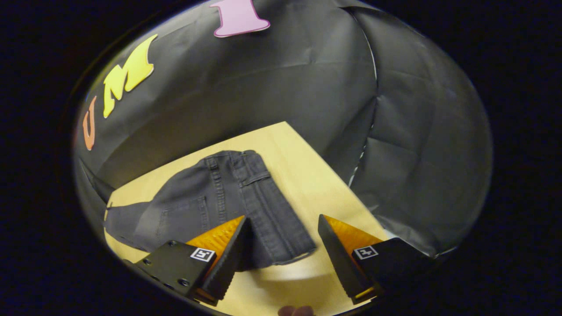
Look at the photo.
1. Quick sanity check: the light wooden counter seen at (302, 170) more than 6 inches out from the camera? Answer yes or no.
Yes.
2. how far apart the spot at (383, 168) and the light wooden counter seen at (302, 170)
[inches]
21.5
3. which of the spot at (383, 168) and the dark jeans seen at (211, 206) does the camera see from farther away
spot at (383, 168)
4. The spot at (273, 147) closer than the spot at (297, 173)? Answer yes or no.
No.
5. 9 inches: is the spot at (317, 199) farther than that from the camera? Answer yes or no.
No.
